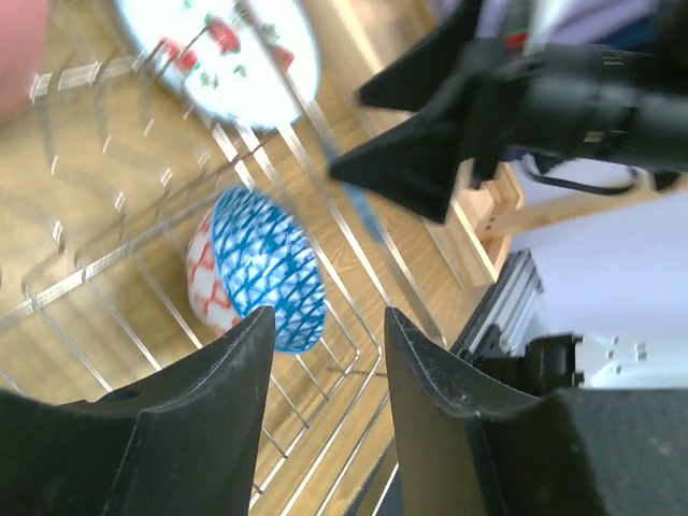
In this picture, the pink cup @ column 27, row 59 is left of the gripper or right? left
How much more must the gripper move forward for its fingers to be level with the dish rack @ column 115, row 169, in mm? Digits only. 166
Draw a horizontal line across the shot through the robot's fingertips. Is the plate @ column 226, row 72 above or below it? Above.
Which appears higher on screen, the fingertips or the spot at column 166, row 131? The spot at column 166, row 131.
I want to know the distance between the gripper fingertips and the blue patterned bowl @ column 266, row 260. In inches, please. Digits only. 5.9
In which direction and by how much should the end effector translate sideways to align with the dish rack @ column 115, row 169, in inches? left 6.4
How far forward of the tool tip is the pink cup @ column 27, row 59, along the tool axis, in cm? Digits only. 15.7
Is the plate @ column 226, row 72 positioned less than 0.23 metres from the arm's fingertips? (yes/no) No.
